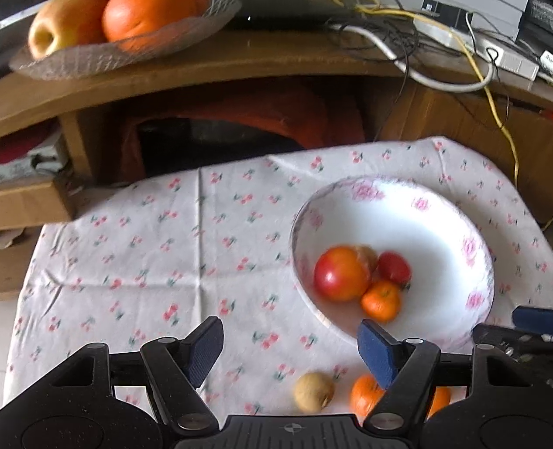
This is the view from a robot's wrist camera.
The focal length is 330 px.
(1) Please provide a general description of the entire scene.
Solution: A white bowl with a pink floral rim rests on a pale cloth patterned with small red and pink flowers, and it holds red and orange fruit. Behind it is a wooden shelf bearing a glass dish of fruit, with several cables and a power strip to the right. Black gripper parts extend into the lower part of the view, with more round produce lying near them.
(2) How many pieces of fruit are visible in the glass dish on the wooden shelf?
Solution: Two pieces.
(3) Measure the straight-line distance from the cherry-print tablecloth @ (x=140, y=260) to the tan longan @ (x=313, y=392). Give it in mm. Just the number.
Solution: 189
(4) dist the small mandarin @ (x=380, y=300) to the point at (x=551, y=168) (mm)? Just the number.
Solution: 487
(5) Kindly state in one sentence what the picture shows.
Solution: The picture shows a black gripper in front of a floral cloth on which a white bowl of fruit has been placed, with a wooden shelf in the background.
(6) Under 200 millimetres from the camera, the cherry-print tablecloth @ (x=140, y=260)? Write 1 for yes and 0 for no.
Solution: 0
